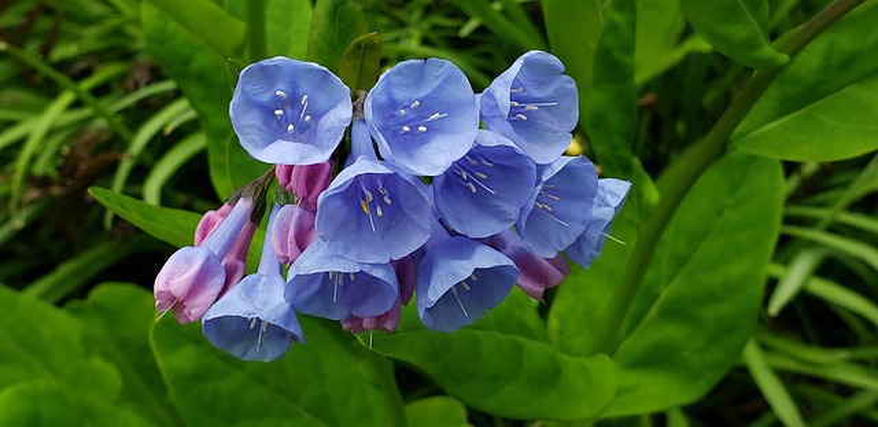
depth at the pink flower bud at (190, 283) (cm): 22.0
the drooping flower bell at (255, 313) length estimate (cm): 2.5
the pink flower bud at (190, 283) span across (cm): 1.0
